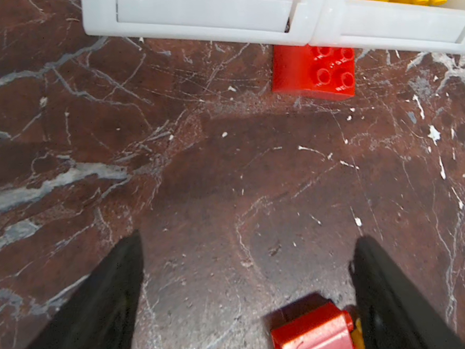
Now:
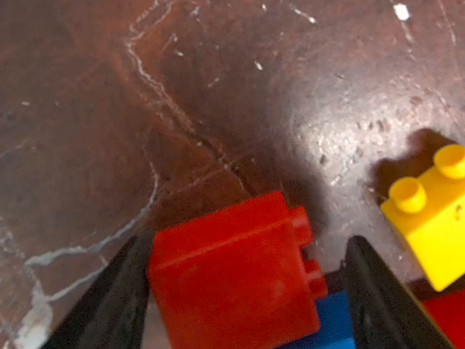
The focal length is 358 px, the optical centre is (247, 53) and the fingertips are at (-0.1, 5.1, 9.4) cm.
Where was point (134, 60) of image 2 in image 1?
[238, 236]
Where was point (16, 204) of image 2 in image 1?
[166, 316]
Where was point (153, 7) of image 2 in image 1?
[250, 209]
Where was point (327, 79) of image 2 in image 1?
[325, 254]
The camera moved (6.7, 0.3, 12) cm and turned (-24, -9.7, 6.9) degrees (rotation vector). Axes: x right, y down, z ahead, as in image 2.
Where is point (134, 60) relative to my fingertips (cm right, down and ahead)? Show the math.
In image 1: (238, 236)
Lens distortion: small
Without the rotation = (238, 236) rotated by (24, 9.7, -6.9) degrees = (309, 70)
Shift in x = 309 − 134 = 175 px
Pixels from centre = 309 − 247 = 62 px
Depth = (focal length × move right − pixels from centre × move ahead) / shift = (358 × 6.7 − 62 × 12) / 175 = (2398.6 − 744) / 175 = 1654.6 / 175 = 9.5 cm
Right of the camera = (x − centre x) × depth / focal length = (134 − 247) × 9.5 / 358 = -3.0 cm
Down from the camera = (y − centre y) × depth / focal length = (60 − 53) × 9.5 / 358 = 0.2 cm
Offset = (right, down, depth) − fingertips = (-3.0, 0.2, 9.5) − (-0.1, 5.1, 9.4) = (-2.9, -4.9, 0.1) cm
If I closed now, would that point be between the fingertips? no
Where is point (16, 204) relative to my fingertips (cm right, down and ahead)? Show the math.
In image 1: (166, 316)
Lens distortion: small
Without the rotation = (166, 316) rotated by (24, 9.7, -6.9) degrees = (255, 132)
Shift in x = 255 − 16 = 239 px
Pixels from centre = 255 − 247 = 8 px
Depth = (focal length × move right − pixels from centre × move ahead) / shift = (358 × 6.7 − 8 × 12) / 239 = (2398.6 − 96) / 239 = 2302.6 / 239 = 9.6 cm
Right of the camera ≈ -6.2 cm
Down from the camera ≈ 3.8 cm
Offset = (right, down, depth) − fingertips = (-6.2, 3.8, 9.6) − (-0.1, 5.1, 9.4) = (-6.1, -1.3, 0.2) cm
If I closed now, would that point be between the fingertips? no
